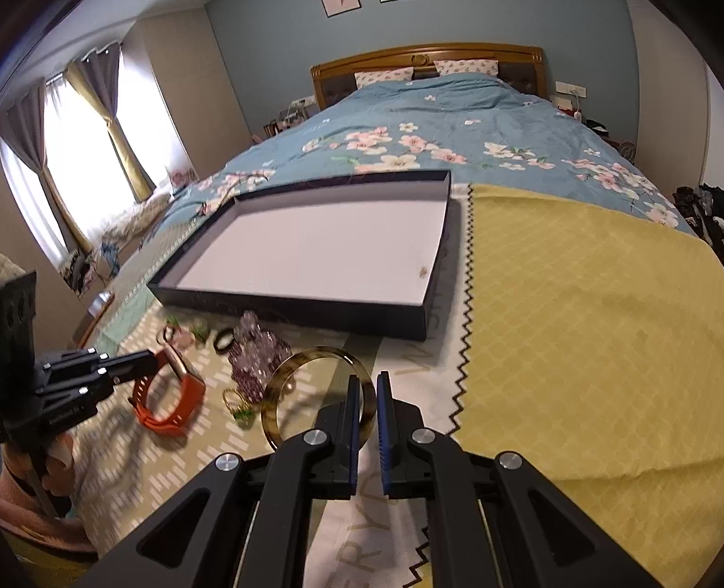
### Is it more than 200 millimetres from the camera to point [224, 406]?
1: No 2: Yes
1

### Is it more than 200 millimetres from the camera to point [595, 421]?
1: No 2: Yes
1

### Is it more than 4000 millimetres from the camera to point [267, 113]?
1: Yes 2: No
2

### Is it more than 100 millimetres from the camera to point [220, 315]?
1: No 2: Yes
2

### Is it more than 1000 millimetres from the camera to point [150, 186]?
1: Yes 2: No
1

